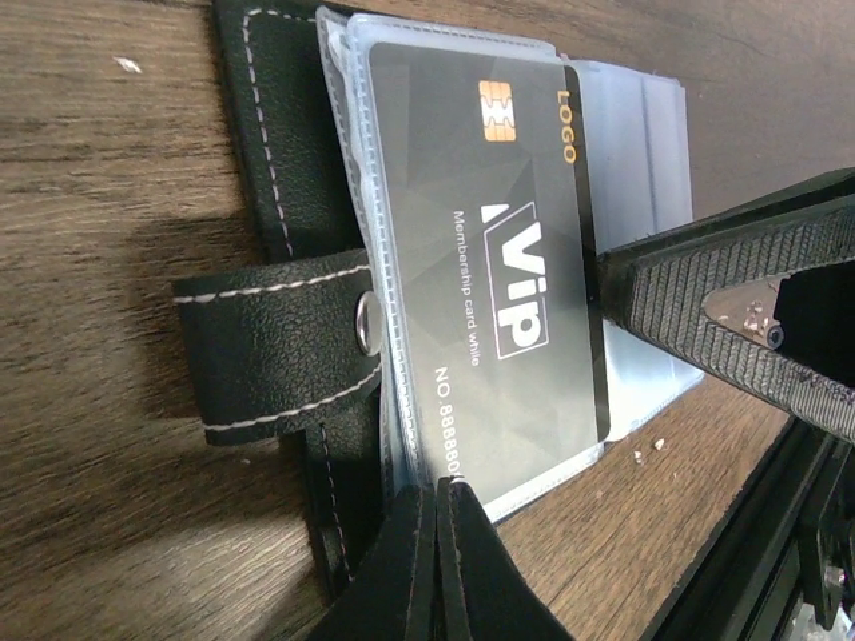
Question: Tell me the along-axis distance from the gripper's tips to the black rail located at (790, 534).
Answer: approximately 5.3 inches

Question: Which direction along each gripper axis, and how far, to get the fingertips on the dark grey credit card located at (494, 267)?
Answer: 0.4 inches to the right, 1.5 inches up and 0.9 inches forward

Question: how much do we shift the wrist sideways to center the fingers on the black rail located at (790, 534)
Answer: 7.6 inches to the right

